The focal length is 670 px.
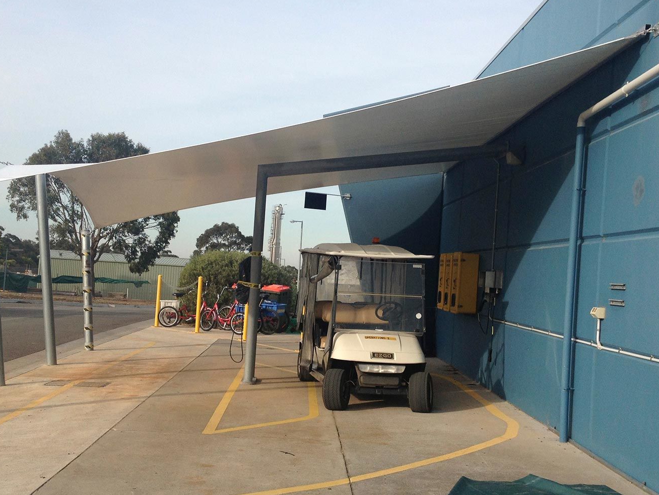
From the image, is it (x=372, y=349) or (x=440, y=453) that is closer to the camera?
(x=440, y=453)

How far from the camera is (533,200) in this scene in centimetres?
903

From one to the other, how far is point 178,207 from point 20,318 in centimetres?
1095

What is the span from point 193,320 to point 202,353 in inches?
285

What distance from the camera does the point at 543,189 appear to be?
342 inches

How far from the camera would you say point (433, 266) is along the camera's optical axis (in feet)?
52.4

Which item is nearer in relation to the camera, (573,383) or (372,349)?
(573,383)

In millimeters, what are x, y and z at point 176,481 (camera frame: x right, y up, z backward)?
(-1296, -1978, -5641)

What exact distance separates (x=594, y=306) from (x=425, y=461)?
233cm

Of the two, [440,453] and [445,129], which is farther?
[445,129]

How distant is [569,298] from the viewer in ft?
24.0

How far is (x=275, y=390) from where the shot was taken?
10.3m

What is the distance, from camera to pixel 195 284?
73.0 feet

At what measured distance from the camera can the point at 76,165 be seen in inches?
342

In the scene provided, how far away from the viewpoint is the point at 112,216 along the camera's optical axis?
1215 cm

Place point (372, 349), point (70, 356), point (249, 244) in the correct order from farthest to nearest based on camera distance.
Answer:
1. point (249, 244)
2. point (70, 356)
3. point (372, 349)

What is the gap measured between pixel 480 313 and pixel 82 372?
6797 mm

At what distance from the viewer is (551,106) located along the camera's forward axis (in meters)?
8.63

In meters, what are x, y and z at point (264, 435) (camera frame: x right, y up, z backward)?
(-0.73, -2.09, -7.43)

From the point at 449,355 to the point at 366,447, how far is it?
719 cm

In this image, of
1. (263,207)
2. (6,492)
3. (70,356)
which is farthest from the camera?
(70,356)

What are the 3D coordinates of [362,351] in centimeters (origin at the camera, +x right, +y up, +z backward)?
(43, -135, -871)

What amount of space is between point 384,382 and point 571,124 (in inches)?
156
